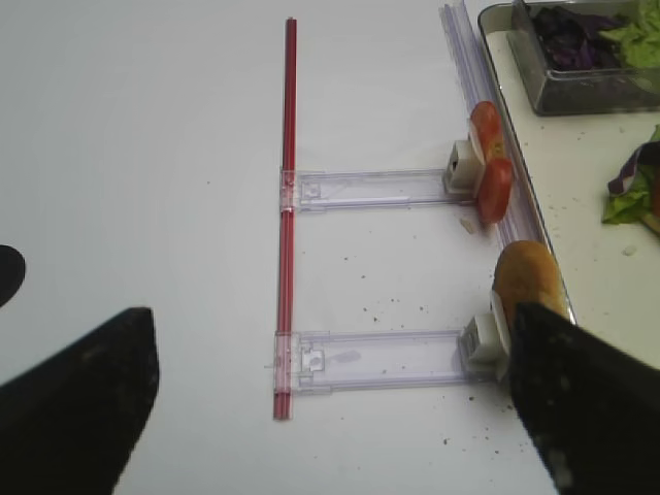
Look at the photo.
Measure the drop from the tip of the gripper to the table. The drop is 21.0 cm.
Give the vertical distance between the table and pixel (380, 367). Its height is 0.0 cm.
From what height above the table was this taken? The camera is at 32.6 cm.
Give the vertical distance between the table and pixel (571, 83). It's 3.8 cm up.
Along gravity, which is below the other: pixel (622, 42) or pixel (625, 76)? It's pixel (622, 42).
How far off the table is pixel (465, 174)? It's 3.0 cm up.
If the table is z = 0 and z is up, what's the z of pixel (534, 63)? It's 3.0 cm up.
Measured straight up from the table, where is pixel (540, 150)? It's 0.0 cm up.
